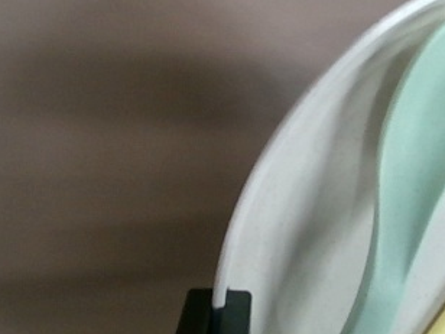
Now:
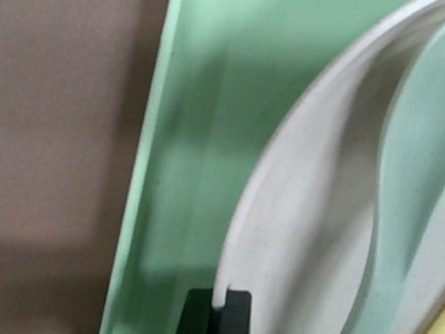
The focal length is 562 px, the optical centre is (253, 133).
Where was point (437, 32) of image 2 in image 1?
moved
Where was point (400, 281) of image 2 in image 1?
moved
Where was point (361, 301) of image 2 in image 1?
moved
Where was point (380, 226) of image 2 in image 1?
moved
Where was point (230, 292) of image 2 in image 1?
on the gripper
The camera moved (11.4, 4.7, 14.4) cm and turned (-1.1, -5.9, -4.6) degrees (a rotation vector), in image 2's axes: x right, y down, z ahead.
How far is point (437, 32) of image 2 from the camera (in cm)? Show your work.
In image 1: it moved, so can't triangulate
Depth ~ 15.3 cm
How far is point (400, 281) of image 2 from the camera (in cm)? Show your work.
In image 1: it moved, so can't triangulate
Depth ~ 16.9 cm
